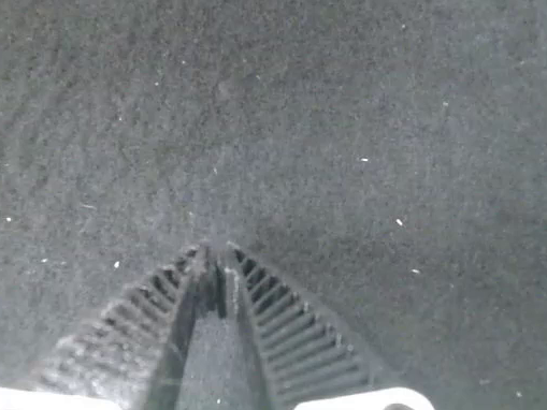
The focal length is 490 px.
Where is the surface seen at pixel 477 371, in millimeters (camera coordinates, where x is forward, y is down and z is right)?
(132, 43, 53)

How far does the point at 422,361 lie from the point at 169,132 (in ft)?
0.30

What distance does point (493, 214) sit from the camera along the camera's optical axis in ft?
0.44

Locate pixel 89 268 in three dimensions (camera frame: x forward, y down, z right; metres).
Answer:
(0.138, 0.018, -0.052)

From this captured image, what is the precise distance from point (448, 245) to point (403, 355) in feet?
0.10

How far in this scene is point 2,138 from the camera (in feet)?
0.46

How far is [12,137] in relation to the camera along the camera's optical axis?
0.14 meters

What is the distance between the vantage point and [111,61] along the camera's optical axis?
13.9cm

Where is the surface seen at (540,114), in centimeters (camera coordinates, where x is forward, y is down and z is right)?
(13.4, -2.4, 7.1)

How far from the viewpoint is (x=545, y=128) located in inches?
5.29

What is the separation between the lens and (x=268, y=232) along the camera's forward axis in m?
0.14

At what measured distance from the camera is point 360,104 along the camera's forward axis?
136mm

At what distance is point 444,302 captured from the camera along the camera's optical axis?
134mm

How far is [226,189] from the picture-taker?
13.7 centimetres

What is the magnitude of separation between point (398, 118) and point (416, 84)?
1.1 centimetres

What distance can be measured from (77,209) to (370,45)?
0.313 ft

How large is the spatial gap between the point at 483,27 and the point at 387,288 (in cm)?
7.6

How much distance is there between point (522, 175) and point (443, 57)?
0.04 metres
